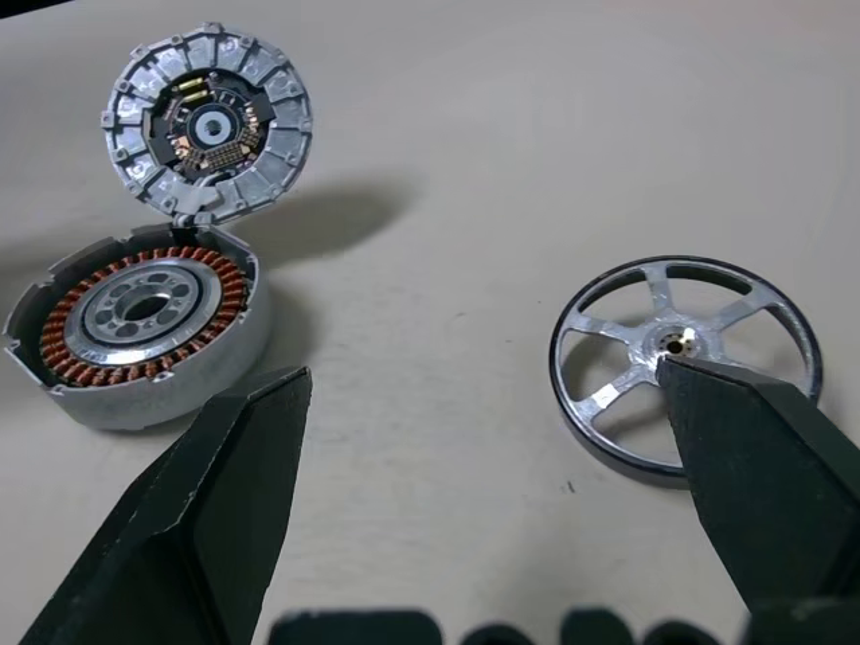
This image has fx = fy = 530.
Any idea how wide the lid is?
The lid is roughly 90 mm across.

